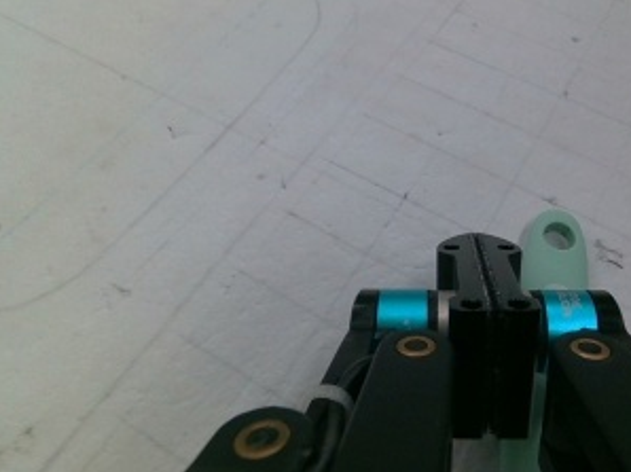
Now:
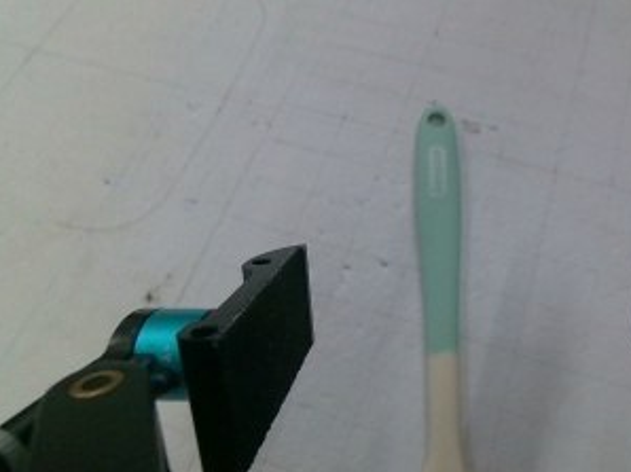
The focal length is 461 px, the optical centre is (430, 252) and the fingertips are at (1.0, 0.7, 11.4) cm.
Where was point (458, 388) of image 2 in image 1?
out of view
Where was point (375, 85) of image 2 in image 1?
[463, 156]
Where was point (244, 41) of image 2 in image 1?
[280, 51]
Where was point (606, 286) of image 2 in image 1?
out of view
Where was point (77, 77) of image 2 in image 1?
[23, 54]
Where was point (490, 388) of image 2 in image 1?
out of view
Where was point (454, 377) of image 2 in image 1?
out of view
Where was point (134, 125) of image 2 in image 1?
[77, 142]
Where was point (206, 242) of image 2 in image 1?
[120, 374]
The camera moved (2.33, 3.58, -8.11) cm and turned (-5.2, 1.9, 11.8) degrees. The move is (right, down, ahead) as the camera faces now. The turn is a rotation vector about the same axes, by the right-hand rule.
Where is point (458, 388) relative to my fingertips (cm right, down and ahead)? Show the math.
Match in image 1: out of view, so can't triangulate
Depth by eye ≈ 16.1 cm
Right of the camera = (x - centre x) × depth / focal length = (458 - 430) × 16.1 / 461 = 1.0 cm
Down from the camera = (y - centre y) × depth / focal length = (388 - 252) × 16.1 / 461 = 4.7 cm
Offset = (right, down, depth) - fingertips = (1.0, 4.7, 16.1) - (1.0, 0.7, 11.4) = (0.0, 4.0, 4.7) cm
Would the fingertips close on that exact spot? no
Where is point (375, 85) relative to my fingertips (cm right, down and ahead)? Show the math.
Match in image 1: (463, 156)
Lens distortion: small
With the camera's turn undone = (463, 156) rotated by (5.2, -1.9, -11.8) degrees = (423, 109)
Disparity in x = 423 - 375 = 48 px
Pixels from centre = 423 - 430 = -7 px
Depth = (focal length × move right - pixels from centre × move ahead) / disparity = (461 × 2.33 - (-7) × (-8.11)) / 48 = (1074.13 - 56.77) / 48 = 1017.36 / 48 = 21.2 cm
Right of the camera = (x - centre x) × depth / focal length = (375 - 430) × 21.2 / 461 = -2.5 cm
Down from the camera = (y - centre y) × depth / focal length = (85 - 252) × 21.2 / 461 = -7.7 cm
Offset = (right, down, depth) - fingertips = (-2.5, -7.7, 21.2) - (1.0, 0.7, 11.4) = (-3.5, -8.4, 9.8) cm
Would the fingertips close on that exact spot? no
